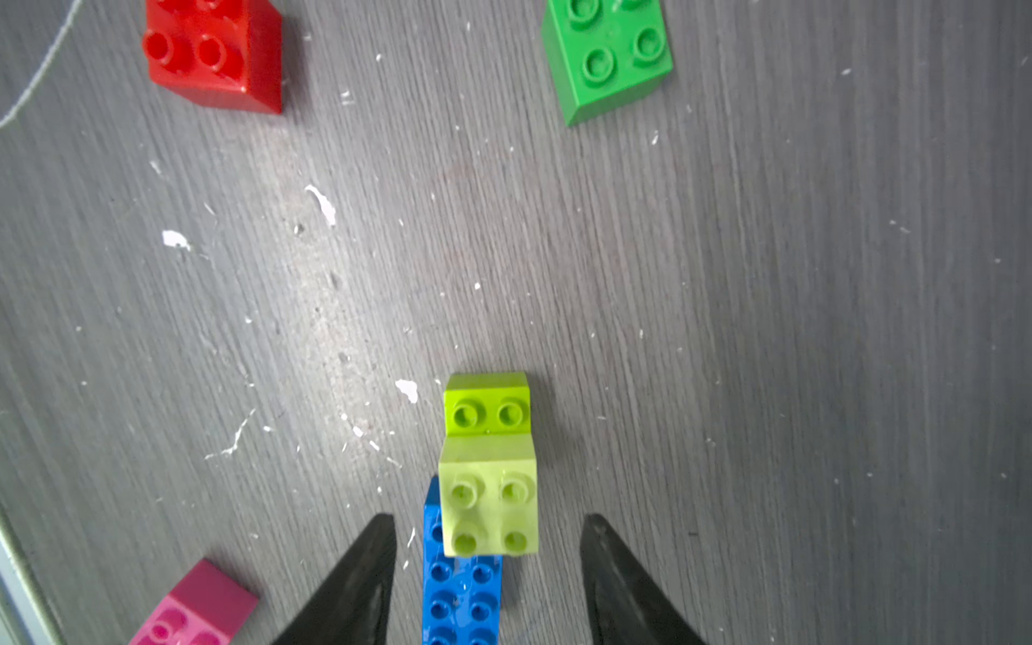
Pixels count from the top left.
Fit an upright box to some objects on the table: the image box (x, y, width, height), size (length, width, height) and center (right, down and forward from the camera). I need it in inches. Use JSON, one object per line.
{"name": "lime green toy block", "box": [444, 372, 87, 64], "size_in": [1.2, 0.7, 0.9], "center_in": [-0.4, 1.0, 5.4]}

